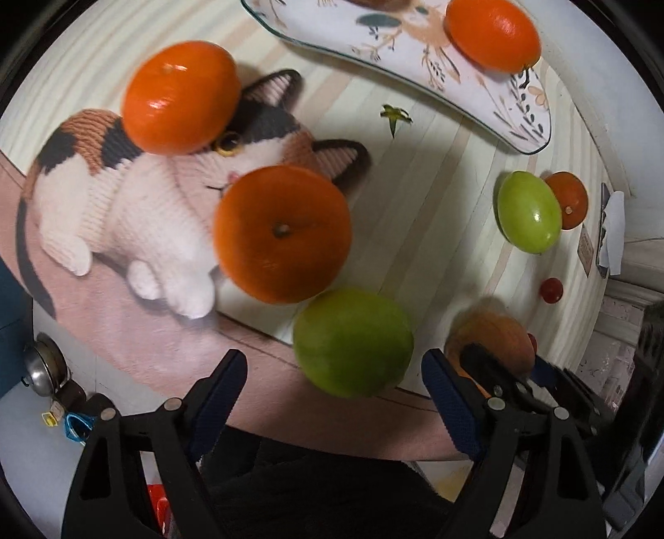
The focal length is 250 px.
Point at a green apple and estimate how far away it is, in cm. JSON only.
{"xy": [351, 337], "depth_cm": 10.5}
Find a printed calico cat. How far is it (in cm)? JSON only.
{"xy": [128, 212], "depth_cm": 10.8}
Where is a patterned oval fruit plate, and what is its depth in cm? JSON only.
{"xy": [517, 120], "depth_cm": 14.3}
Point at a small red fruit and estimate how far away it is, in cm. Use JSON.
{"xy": [552, 287], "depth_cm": 17.8}
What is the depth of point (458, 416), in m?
0.071
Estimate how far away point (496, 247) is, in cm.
16.8
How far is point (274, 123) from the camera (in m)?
0.120
